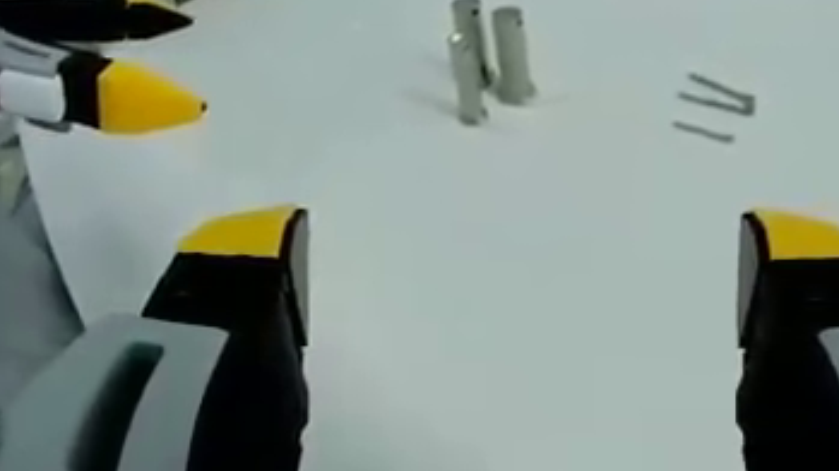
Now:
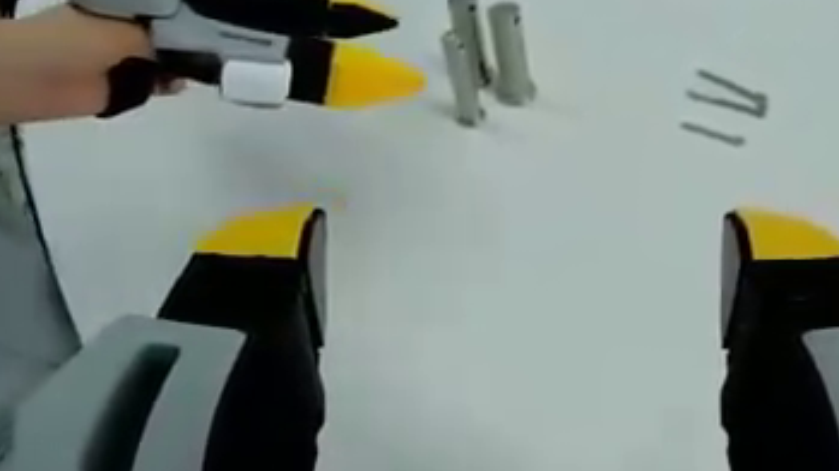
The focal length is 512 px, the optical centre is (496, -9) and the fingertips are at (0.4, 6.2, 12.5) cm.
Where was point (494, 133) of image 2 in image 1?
[495, 132]
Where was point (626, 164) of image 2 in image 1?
[622, 160]
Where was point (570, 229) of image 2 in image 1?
[572, 221]
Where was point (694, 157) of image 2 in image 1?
[685, 155]
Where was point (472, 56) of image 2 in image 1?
[475, 58]
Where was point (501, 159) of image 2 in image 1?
[501, 157]
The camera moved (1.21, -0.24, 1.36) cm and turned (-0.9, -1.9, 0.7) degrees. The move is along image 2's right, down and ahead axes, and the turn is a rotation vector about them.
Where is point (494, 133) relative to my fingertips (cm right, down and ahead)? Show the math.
Match in image 1: (495, 132)
Lens distortion: small
With the camera's turn undone = (495, 132) rotated by (0.9, 1.9, -0.7) degrees = (514, 123)
Disparity in x = 514 - 494 = 20 px
Pixels from centre = 514 - 496 = 18 px
Depth = (focal length × move right - pixels from centre × move ahead) / disparity = (512 × 1.21 - 18 × 1.36) / 20 = (619.52 - 24.48) / 20 = 595.04 / 20 = 29.8 cm
Right of the camera ≈ -0.2 cm
Down from the camera ≈ 8.5 cm
From the fingertips = (right, down, depth) - fingertips = (-0.2, 8.5, 29.8) - (0.4, 6.2, 12.5) = (-0.6, 2.3, 17.3) cm
Between the fingers? no
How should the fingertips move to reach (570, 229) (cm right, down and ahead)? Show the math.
Match in image 1: (572, 221)
Lens distortion: significant, but it mostly cancels in the depth
With the camera's turn undone = (572, 221) rotated by (0.9, 1.9, -0.7) degrees = (592, 212)
Disparity in x = 592 - 570 = 22 px
Pixels from centre = 592 - 496 = 96 px
Depth = (focal length × move right - pixels from centre × move ahead) / disparity = (512 × 1.21 - 96 × 1.36) / 22 = (619.52 - 130.56) / 22 = 488.96 / 22 = 22.2 cm
Right of the camera ≈ 3.5 cm
Down from the camera ≈ 11.2 cm
From the fingertips = (right, down, depth) - fingertips = (3.5, 11.2, 22.2) - (0.4, 6.2, 12.5) = (3.1, 5.0, 9.7) cm
Between the fingers? no
